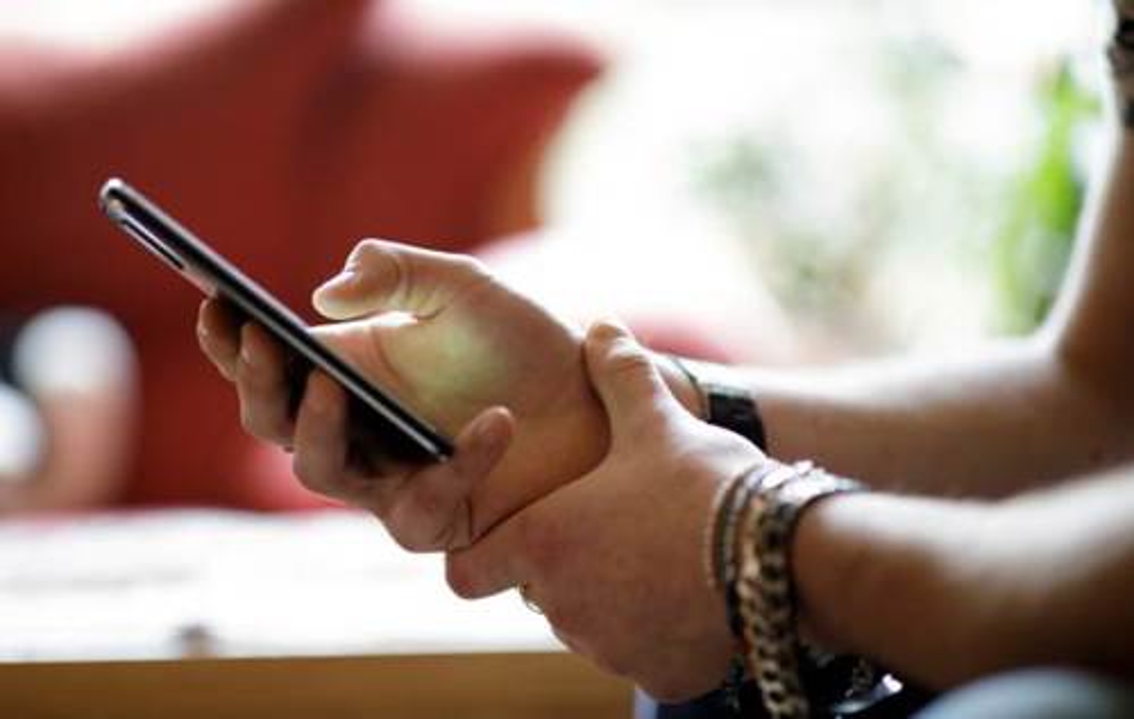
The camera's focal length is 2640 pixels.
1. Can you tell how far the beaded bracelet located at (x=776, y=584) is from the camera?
approximately 80.4cm
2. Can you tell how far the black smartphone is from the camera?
approximately 84.6cm
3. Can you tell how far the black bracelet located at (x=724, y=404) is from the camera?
approximately 96.2cm
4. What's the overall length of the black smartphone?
approximately 13.5cm
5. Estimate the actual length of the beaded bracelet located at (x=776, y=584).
approximately 7.5cm
